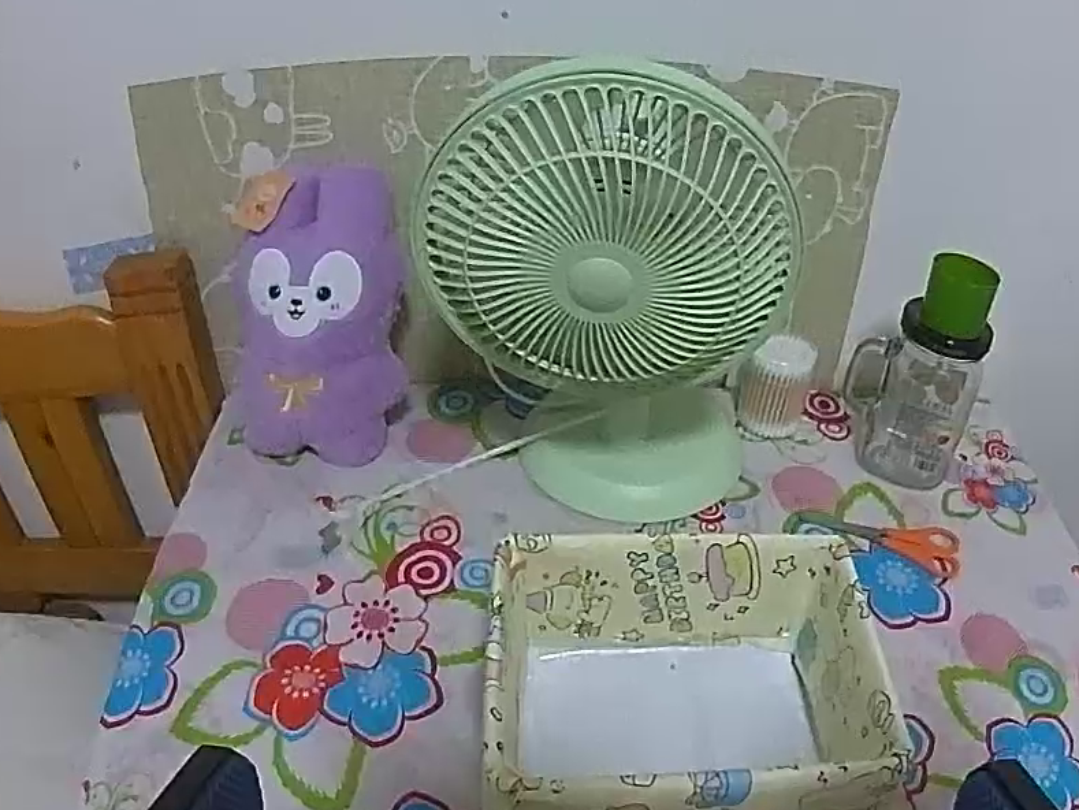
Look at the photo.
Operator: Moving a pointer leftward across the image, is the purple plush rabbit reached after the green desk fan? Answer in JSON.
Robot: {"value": "yes"}
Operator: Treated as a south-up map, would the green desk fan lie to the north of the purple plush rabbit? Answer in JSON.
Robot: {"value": "no"}
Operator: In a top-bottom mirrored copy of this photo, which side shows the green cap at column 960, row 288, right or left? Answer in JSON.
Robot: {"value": "right"}
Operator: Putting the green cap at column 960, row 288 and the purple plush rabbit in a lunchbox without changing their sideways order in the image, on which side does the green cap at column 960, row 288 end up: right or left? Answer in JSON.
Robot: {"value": "right"}
